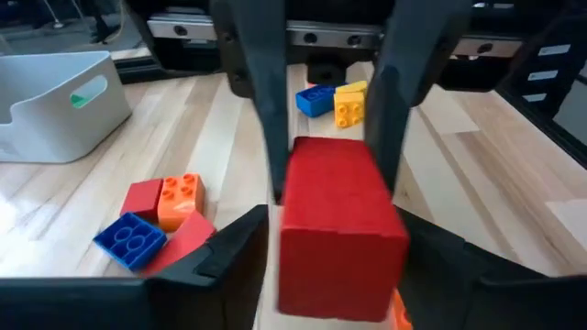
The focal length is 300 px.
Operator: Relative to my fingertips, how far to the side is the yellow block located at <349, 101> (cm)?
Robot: right 4.7 cm
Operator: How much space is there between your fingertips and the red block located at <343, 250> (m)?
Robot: 0.041 m
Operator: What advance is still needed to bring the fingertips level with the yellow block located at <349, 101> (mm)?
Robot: 232 mm
